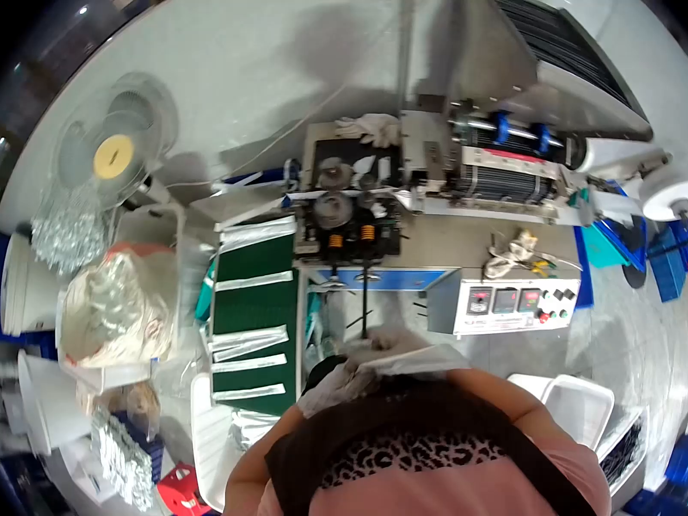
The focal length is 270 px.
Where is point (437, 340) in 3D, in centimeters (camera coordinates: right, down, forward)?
(41.9, 36.4, 109.2)

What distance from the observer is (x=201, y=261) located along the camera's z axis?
115.4cm

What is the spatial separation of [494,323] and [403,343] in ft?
1.611

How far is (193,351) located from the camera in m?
1.231

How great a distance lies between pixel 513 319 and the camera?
641 millimetres

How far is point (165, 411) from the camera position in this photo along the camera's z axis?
1.141 m

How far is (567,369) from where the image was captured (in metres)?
0.985

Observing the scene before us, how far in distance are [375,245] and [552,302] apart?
0.574 meters

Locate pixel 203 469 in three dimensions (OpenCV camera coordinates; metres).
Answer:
(-0.602, 0.854, 0.707)

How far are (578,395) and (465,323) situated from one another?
97.9 cm

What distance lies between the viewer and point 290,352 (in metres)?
0.759

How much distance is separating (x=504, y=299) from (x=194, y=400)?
112.2 centimetres

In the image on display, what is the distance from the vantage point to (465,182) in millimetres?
551

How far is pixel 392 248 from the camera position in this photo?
0.658m

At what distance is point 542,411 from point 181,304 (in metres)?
1.182

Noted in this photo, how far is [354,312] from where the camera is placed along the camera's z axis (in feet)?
4.022

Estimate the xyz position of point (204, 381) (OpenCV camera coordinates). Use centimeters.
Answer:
(-55.3, 47.1, 84.4)
